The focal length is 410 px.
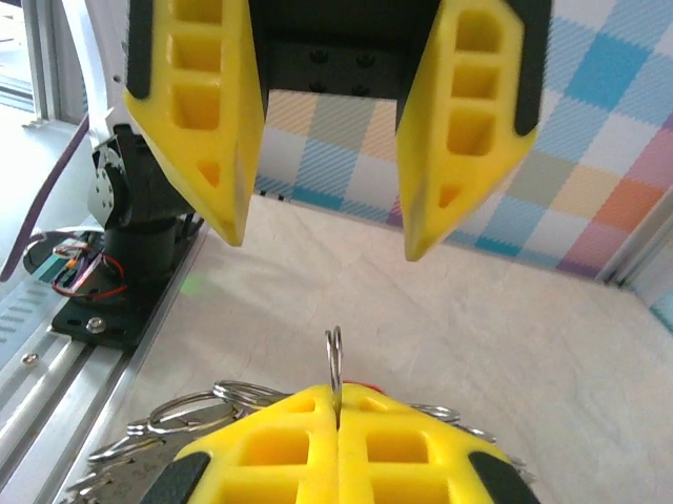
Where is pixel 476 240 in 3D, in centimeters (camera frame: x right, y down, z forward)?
(26.8, -2.3, 76.1)

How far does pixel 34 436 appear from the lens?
0.270 metres

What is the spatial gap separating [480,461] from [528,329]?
530 millimetres

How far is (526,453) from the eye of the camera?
370mm

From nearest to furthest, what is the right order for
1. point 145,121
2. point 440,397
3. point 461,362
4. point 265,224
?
point 145,121 → point 440,397 → point 461,362 → point 265,224

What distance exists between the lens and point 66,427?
0.280m

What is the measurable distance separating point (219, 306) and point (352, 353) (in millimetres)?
141

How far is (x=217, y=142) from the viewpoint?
92 mm

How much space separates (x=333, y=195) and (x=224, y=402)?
0.452 meters

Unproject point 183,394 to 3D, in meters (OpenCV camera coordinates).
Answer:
(-0.117, 0.111, 0.324)

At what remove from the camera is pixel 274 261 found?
0.497m

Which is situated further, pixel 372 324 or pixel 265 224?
pixel 265 224

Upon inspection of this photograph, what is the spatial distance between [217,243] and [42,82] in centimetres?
38.1

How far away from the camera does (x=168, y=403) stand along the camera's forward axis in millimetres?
309

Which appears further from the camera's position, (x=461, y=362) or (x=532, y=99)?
(x=461, y=362)

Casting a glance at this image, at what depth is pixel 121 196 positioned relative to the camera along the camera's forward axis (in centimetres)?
32.3

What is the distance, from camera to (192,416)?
0.300 metres

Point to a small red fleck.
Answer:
[376,389]
